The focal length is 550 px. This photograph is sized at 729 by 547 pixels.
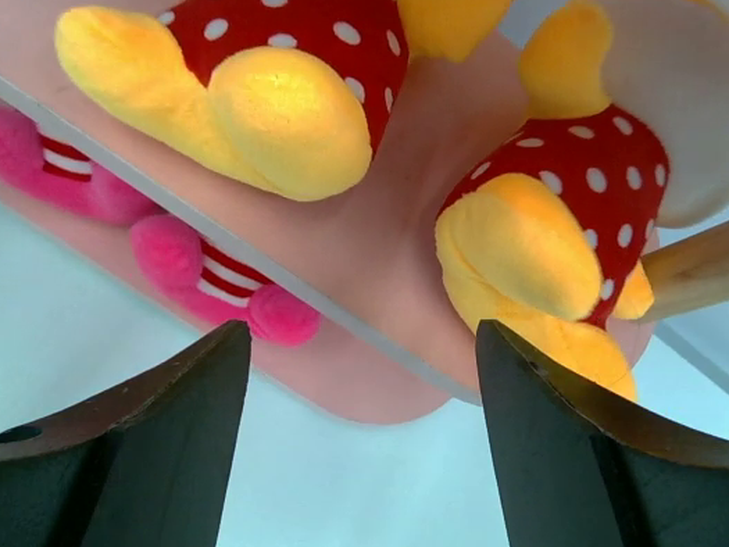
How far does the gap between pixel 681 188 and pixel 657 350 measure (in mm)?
369

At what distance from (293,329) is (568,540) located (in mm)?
229

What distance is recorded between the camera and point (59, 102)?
183 mm

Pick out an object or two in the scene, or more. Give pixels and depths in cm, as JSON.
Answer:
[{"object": "shelf", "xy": [397, 258], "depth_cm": 21.3}]

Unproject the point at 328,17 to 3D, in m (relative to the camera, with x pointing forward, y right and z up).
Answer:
(0.155, -0.010, 0.074)

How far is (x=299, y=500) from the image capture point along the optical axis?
0.356 m

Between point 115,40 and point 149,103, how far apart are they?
18 mm

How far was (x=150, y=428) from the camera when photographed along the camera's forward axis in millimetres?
83

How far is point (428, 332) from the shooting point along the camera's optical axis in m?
0.209

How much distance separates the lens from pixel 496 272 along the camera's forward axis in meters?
0.158

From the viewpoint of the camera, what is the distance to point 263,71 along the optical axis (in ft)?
0.433

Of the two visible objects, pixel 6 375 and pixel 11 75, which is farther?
pixel 6 375

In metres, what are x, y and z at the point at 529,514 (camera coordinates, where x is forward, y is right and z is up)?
(0.102, 0.031, -0.045)

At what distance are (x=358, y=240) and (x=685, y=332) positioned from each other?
47.4 centimetres

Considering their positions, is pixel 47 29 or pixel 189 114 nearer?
pixel 189 114

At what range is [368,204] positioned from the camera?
0.215 meters

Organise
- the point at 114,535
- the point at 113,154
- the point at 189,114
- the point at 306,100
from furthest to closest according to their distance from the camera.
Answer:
the point at 113,154
the point at 189,114
the point at 306,100
the point at 114,535

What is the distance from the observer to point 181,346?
0.358 metres
